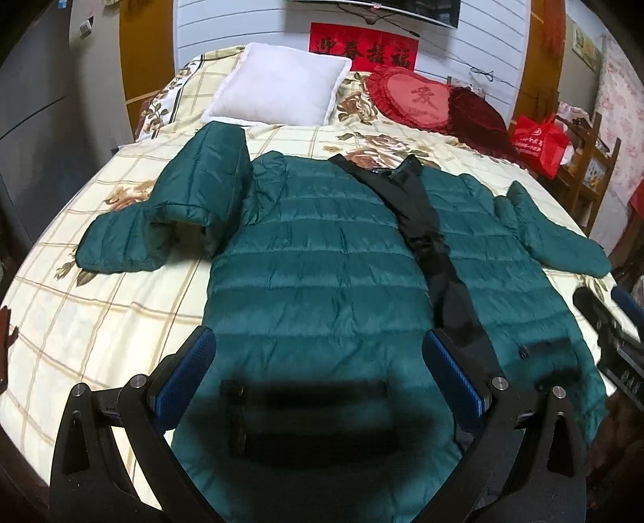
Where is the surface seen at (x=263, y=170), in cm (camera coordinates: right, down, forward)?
(-8.2, -13.7, 34.3)

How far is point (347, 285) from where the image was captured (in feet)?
0.728

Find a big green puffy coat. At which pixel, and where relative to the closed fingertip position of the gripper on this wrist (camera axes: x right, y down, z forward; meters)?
(322,265), offset (0.004, -0.032, 0.105)

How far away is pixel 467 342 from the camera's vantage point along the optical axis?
7.16 inches

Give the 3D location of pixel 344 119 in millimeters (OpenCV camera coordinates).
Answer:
(96, -525, 795)

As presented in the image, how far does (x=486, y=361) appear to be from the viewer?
16.6 cm

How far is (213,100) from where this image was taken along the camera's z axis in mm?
608

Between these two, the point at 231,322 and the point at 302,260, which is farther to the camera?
the point at 302,260

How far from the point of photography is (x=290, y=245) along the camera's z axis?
9.97 inches

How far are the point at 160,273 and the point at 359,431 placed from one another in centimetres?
26.0

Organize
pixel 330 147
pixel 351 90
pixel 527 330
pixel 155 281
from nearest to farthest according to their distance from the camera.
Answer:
pixel 527 330 < pixel 155 281 < pixel 330 147 < pixel 351 90

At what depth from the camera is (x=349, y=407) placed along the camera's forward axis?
0.148 metres

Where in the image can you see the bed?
[101,322]

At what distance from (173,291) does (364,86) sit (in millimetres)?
1054

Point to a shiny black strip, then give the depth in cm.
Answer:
[427,241], 26.6 cm

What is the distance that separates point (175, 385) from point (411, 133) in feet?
3.120

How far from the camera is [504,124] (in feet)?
2.946

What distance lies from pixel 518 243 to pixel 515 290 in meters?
0.110

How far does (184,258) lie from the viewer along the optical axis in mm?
269

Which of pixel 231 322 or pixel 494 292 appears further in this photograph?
pixel 494 292
